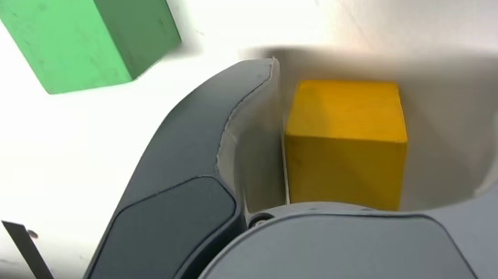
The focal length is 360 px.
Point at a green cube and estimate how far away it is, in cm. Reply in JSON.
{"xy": [81, 23], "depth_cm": 11.3}
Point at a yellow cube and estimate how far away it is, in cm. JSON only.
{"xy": [346, 144], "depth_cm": 11.6}
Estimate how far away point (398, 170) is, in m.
0.116
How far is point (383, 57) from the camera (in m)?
0.140
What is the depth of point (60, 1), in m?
0.111
